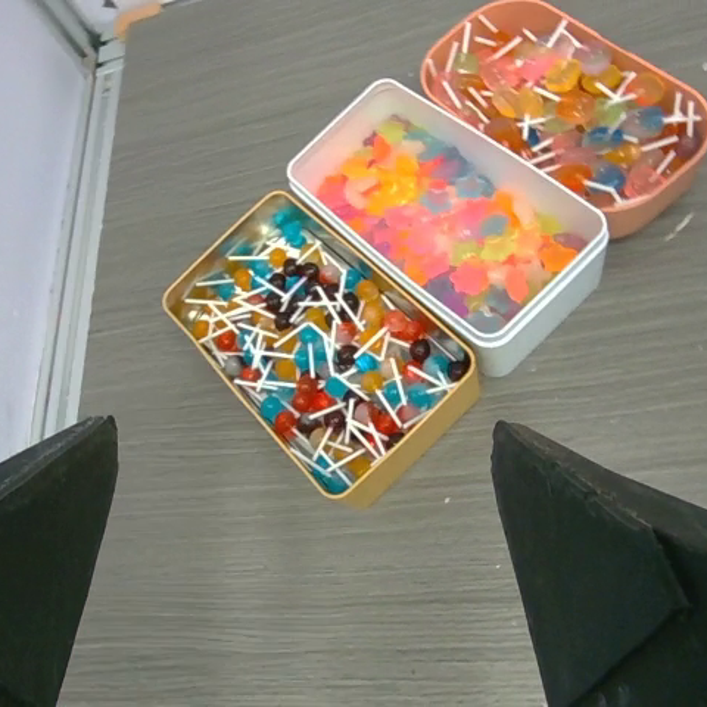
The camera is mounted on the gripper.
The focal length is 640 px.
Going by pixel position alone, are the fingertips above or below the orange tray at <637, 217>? In the frame, the fingertips are below the orange tray at <637, 217>.
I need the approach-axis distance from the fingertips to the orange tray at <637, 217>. Something like 23 cm.
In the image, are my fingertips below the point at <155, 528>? No.
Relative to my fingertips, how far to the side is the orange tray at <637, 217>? It's 20 cm to the right.
